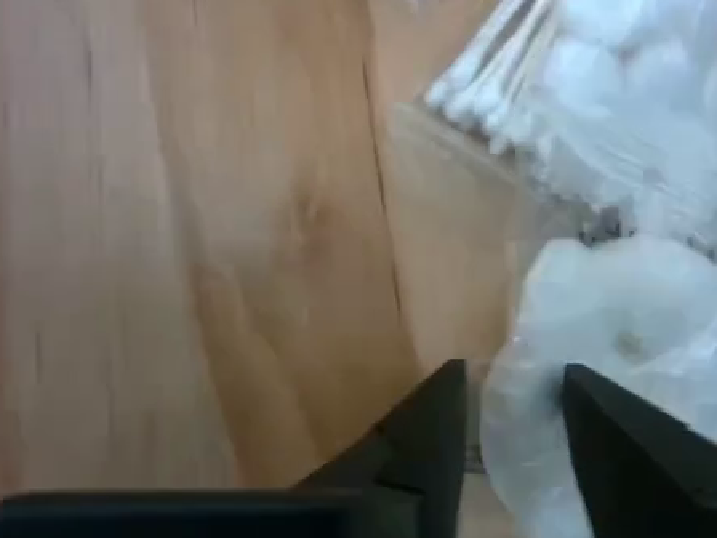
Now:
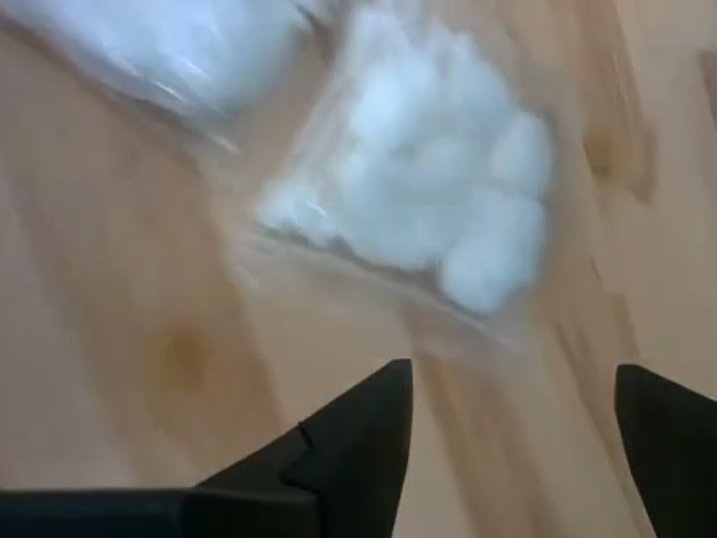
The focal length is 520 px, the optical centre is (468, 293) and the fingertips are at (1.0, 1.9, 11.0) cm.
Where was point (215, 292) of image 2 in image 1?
[354, 156]
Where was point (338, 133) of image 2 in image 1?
[549, 13]
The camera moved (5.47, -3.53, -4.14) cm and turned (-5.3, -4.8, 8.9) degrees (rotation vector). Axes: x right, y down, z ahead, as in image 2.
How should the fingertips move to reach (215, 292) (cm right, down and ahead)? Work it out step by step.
Same point in image 1: (354, 156)
Lens distortion: small
Corrected for the turn = (354, 156) rotated by (5.3, 4.8, -8.9) degrees = (373, 122)
Parallax in y = 122 - 292 = -170 px
Pixels from centre = 122 - 293 = -171 px
Depth = (focal length × move down - pixels from centre × move ahead) / parallax = (520 × (-3.53) - (-171) × (-4.14)) / (-170) = (-1835.6 - 707.94) / (-170) = -2543.54 / (-170) = 15.0 cm
Right of the camera = (x - centre x) × depth / focal length = (215 - 468) × 15.0 / 520 = -7.3 cm
Down from the camera = (y - centre y) × depth / focal length = (292 - 293) × 15.0 / 520 = 0.0 cm
Offset = (right, down, depth) - fingertips = (-7.3, 0.0, 15.0) - (1.0, 1.9, 11.0) = (-8.3, -1.9, 4.0) cm
Is that point where the fingertips would close? no
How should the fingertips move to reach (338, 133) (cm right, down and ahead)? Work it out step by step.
Same point in image 1: (549, 13)
Lens distortion: small
Corrected for the turn = (549, 13) rotated by (5.3, 4.8, -8.9) degrees = (548, -70)
Parallax in x = 548 - 338 = 210 px
Pixels from centre = 548 - 468 = 80 px
Depth = (focal length × move right - pixels from centre × move ahead) / parallax = (520 × 5.47 - 80 × (-4.14)) / 210 = (2844.4 - (-331.2)) / 210 = 3175.6 / 210 = 15.1 cm
Right of the camera = (x - centre x) × depth / focal length = (338 - 468) × 15.1 / 520 = -3.8 cm
Down from the camera = (y - centre y) × depth / focal length = (133 - 293) × 15.1 / 520 = -4.6 cm
Offset = (right, down, depth) - fingertips = (-3.8, -4.6, 15.1) - (1.0, 1.9, 11.0) = (-4.8, -6.5, 4.1) cm
Is that point where the fingertips would close? no
